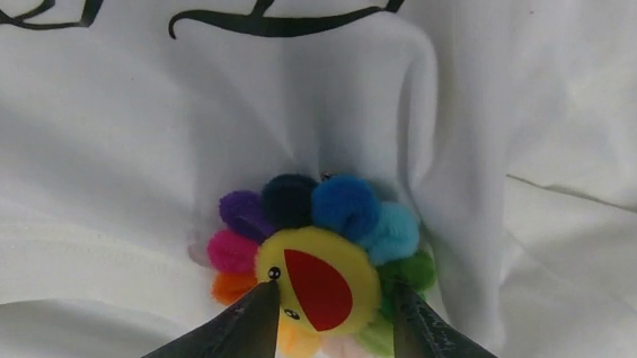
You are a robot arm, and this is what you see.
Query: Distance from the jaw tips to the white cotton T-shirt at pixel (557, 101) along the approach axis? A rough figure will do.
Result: ~4 centimetres
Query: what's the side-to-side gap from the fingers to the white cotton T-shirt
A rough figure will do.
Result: right: 6 centimetres
